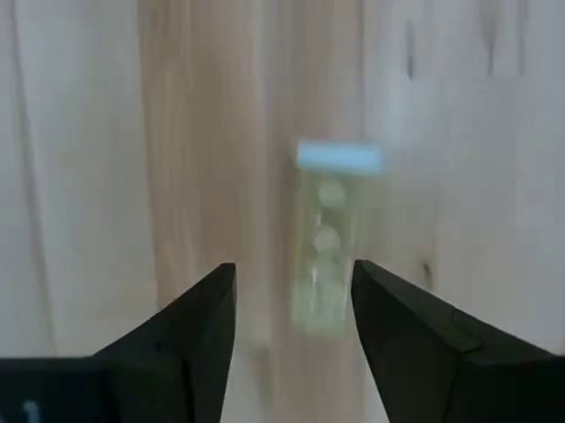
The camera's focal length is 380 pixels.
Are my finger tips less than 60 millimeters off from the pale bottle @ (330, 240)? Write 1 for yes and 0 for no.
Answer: 1
